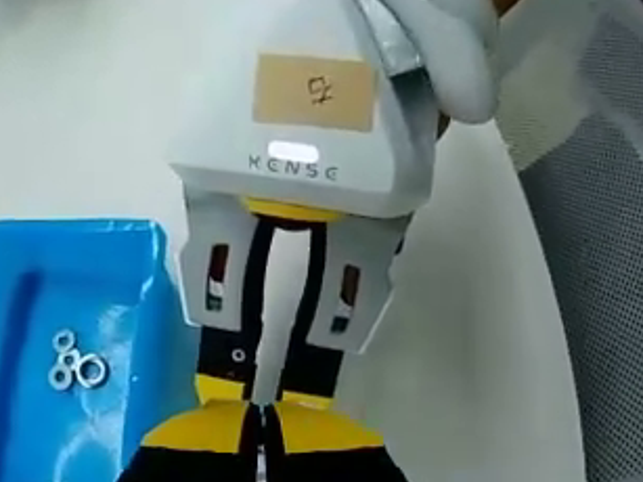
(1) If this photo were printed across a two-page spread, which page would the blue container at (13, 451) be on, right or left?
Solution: left
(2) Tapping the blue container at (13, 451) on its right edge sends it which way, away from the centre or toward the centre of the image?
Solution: away from the centre
